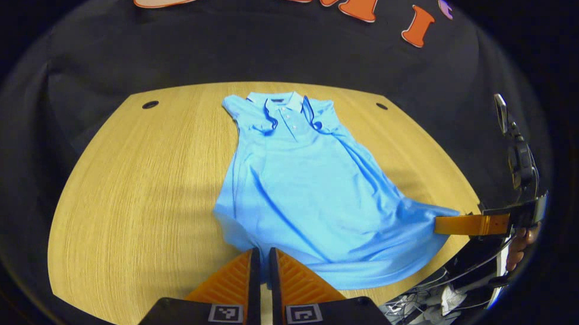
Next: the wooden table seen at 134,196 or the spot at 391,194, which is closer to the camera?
the wooden table seen at 134,196
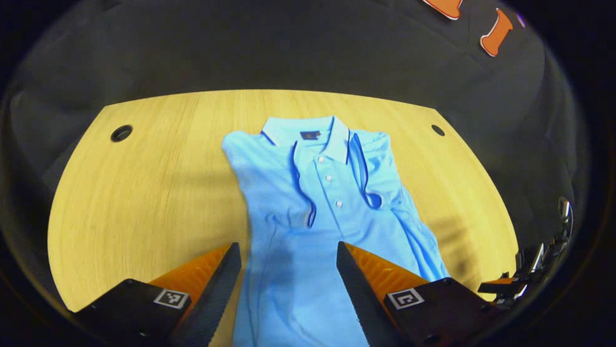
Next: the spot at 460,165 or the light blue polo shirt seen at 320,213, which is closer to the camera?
the light blue polo shirt seen at 320,213
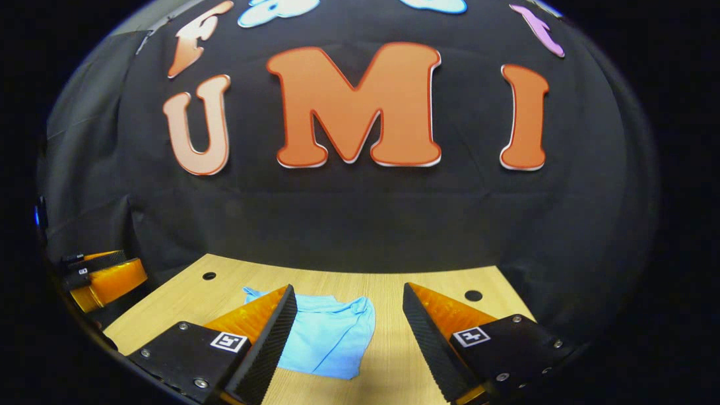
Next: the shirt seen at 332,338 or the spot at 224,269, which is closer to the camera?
the shirt seen at 332,338
